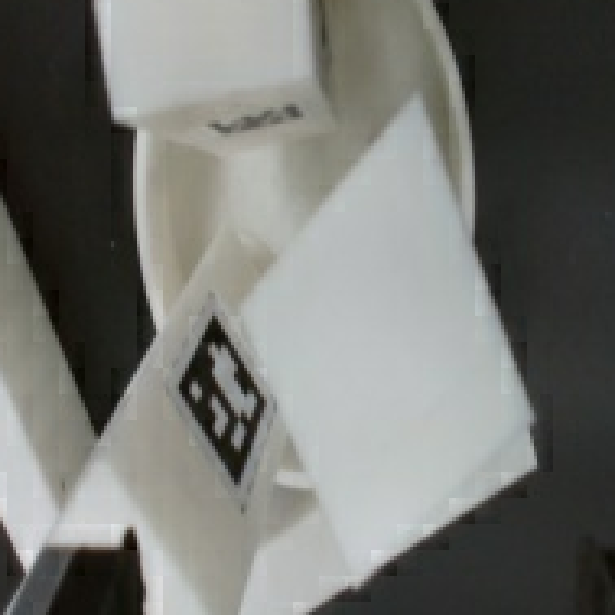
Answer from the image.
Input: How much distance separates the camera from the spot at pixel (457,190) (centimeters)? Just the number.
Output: 15.0
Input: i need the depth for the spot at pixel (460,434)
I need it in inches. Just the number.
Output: 3.3
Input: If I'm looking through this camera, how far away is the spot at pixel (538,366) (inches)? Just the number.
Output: 7.5
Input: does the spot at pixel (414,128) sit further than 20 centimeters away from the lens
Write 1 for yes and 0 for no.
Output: 0
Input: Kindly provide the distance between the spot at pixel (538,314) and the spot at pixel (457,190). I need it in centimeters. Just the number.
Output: 5.7
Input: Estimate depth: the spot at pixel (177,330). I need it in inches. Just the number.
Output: 5.1
